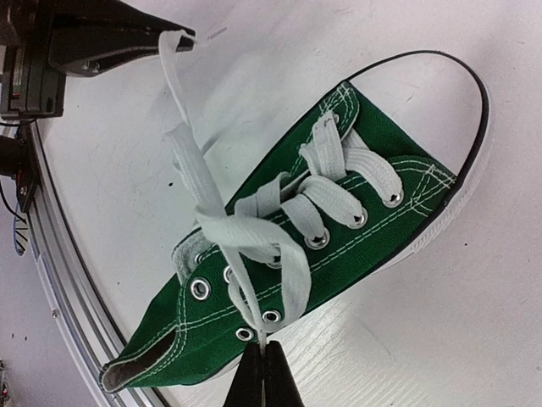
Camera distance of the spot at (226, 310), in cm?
11.5
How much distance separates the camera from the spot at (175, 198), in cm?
21.5
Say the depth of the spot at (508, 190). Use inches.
4.7
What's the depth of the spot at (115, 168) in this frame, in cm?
25.7
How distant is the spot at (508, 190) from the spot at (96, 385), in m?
0.368
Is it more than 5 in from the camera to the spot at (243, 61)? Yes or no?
yes
